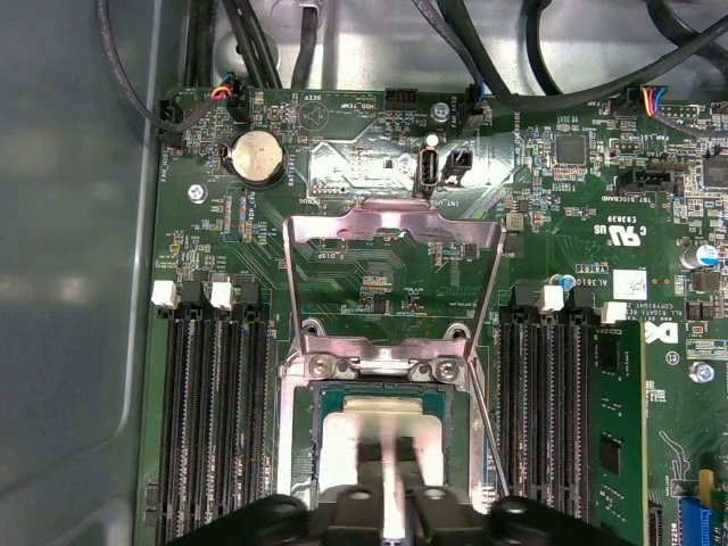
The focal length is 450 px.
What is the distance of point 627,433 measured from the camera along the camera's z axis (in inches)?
5.62

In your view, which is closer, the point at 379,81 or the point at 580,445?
the point at 580,445

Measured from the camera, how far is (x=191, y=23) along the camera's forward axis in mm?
199

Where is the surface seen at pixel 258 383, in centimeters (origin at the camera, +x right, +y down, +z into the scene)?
(-3.8, 4.0, 16.8)

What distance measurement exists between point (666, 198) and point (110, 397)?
21.9 centimetres

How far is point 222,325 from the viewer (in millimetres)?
168

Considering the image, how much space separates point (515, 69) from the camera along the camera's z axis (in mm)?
194

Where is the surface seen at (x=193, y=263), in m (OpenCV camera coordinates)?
(-0.065, -0.006, 0.175)

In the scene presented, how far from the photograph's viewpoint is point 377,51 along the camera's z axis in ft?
0.645

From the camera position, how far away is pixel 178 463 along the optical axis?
0.166m

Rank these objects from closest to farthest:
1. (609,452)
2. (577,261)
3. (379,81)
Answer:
1. (609,452)
2. (577,261)
3. (379,81)

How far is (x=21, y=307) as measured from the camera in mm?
112

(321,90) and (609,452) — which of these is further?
(321,90)

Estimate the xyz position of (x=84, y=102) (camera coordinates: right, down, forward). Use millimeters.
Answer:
(-84, -53, 135)

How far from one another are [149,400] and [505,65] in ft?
0.657

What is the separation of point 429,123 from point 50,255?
13.7 centimetres

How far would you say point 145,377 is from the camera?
0.169 m

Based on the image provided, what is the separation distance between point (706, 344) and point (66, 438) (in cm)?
22.3

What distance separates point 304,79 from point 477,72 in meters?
0.083

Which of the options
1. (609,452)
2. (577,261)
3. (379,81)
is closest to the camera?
(609,452)

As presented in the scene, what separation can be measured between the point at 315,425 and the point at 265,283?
2.21 inches

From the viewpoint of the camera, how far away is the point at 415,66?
0.195 meters
